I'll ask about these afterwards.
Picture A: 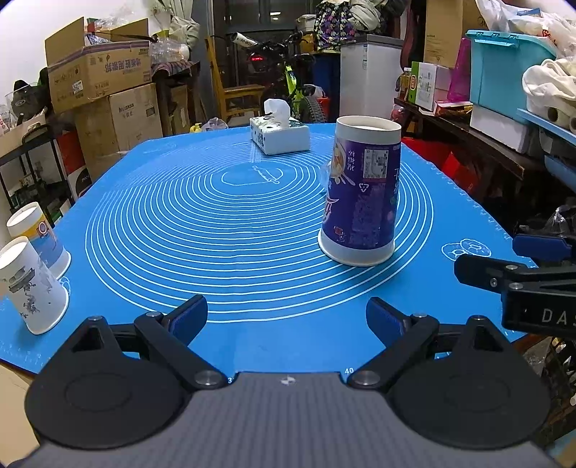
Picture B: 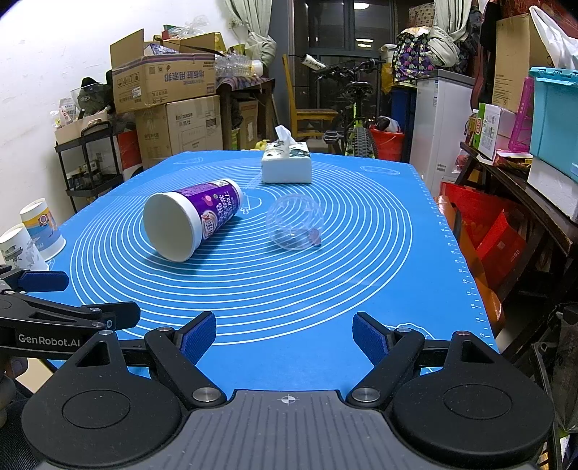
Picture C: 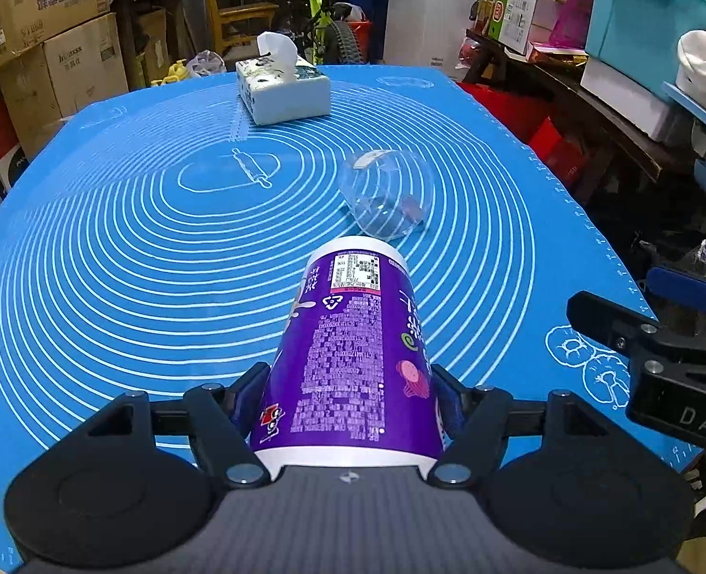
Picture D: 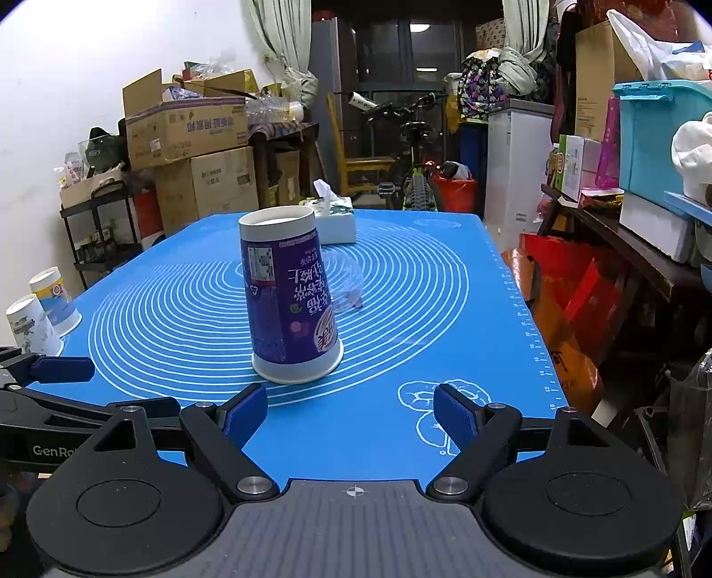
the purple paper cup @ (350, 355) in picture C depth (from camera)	11.0 cm
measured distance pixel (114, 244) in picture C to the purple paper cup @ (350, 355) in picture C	23.0 cm
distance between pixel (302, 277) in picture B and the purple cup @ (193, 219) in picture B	12.2 cm
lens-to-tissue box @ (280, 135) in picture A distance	46.4 cm
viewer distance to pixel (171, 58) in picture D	121.6 cm
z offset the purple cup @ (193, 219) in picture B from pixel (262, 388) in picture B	9.1 cm
